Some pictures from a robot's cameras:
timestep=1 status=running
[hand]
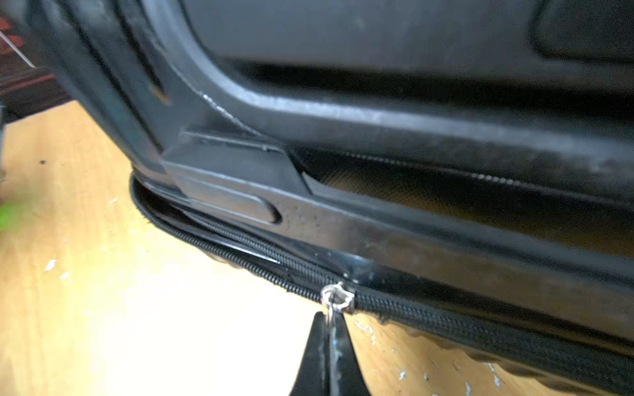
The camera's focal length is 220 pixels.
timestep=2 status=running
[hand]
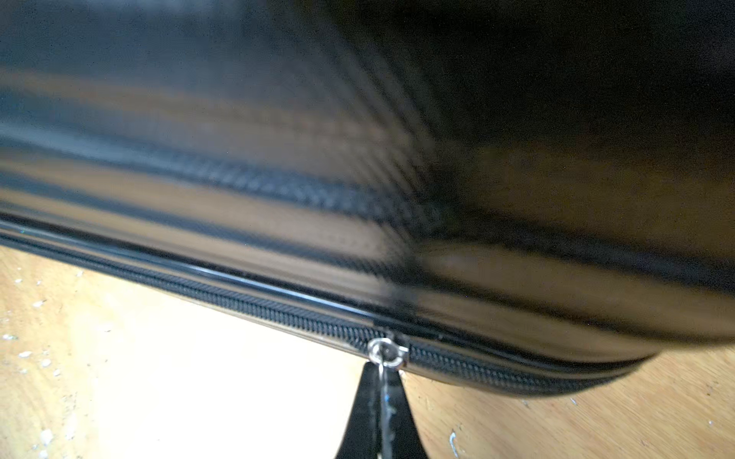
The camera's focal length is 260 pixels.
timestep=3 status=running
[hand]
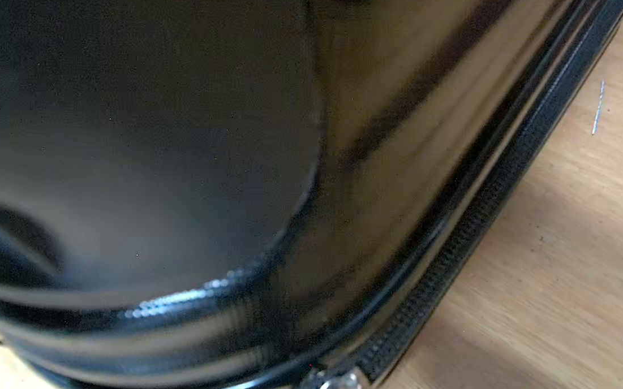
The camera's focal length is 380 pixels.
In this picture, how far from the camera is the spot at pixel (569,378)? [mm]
roughly 165 mm
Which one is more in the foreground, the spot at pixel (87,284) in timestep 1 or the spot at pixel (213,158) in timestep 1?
the spot at pixel (213,158) in timestep 1
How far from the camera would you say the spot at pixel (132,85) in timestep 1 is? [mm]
roughly 80 mm
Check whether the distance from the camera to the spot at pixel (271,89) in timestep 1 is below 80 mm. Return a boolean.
true
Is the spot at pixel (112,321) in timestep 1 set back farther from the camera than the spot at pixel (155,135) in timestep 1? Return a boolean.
true
